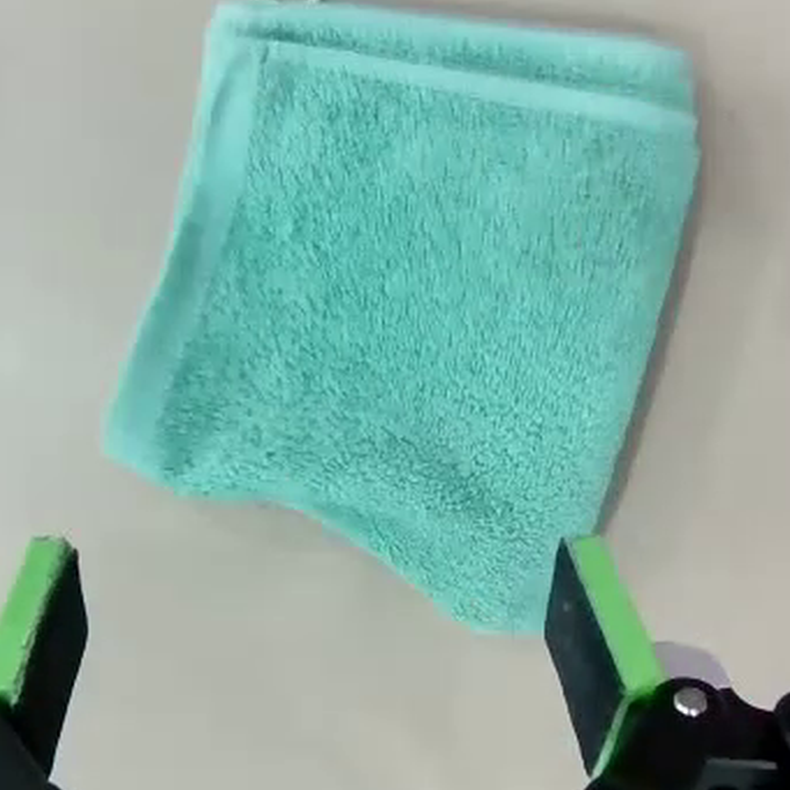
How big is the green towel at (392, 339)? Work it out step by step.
Physical size ≈ 17.7 cm
Edges: (343, 534), (474, 22)
Size in pixels = √((474 - 343)² + (534 - 22)²) = 528 px
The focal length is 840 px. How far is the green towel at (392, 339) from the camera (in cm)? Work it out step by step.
Distance from the camera = focal length · physical size / size in pixels = 840 · 17.7 / 528 = 28.2 cm
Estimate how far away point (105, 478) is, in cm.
37.1
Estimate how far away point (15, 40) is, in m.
0.381
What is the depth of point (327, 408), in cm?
28.3
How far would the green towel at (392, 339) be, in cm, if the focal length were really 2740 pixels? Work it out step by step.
Distance from the camera = focal length · physical size / size in pixels = 2740 · 17.7 / 528 = 91.9 cm
